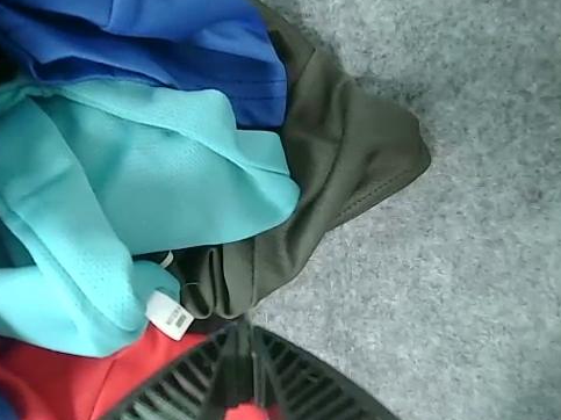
[request] The small white tag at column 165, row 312 is fixed in place; which horizontal direction should the teal shirt at column 79, row 178 be shifted to reach it?
[reply] right
[request] Ignoring horizontal offset, is the teal shirt at column 79, row 178 down or up from the small white tag in the frame?
[reply] up
